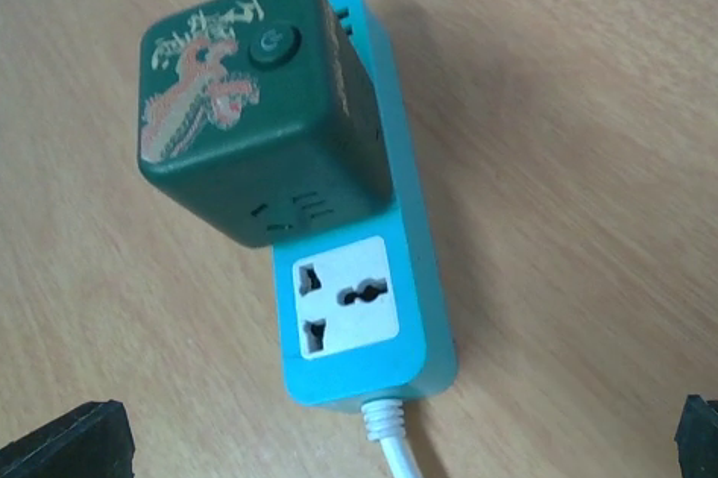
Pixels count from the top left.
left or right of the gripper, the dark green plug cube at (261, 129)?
Left for the dark green plug cube at (261, 129).
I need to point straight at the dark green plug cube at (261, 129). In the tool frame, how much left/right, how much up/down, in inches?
Move the gripper 1.4 inches left and 1.1 inches up.
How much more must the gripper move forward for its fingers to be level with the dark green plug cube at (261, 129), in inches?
2.8 inches forward.
